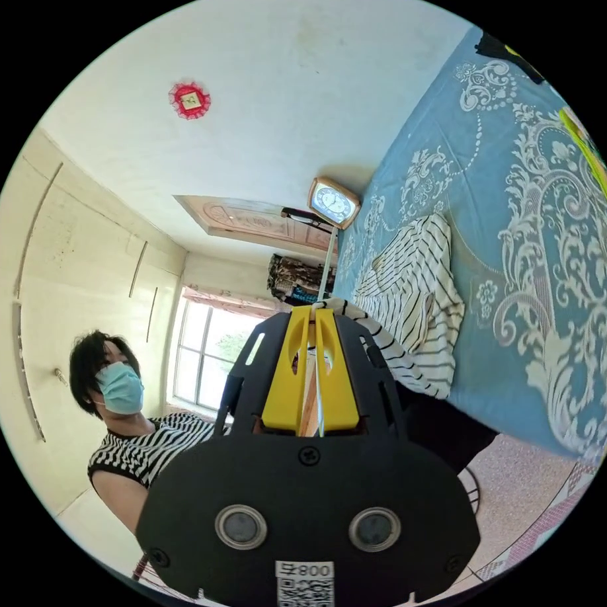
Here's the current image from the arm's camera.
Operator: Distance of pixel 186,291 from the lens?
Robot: 3.440 m
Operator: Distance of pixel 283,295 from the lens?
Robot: 2.927 m
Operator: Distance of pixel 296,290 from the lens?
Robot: 2.876 m
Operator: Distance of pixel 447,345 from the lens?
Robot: 0.252 m
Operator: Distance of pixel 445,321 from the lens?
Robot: 0.266 m
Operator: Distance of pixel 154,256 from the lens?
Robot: 2.553 m
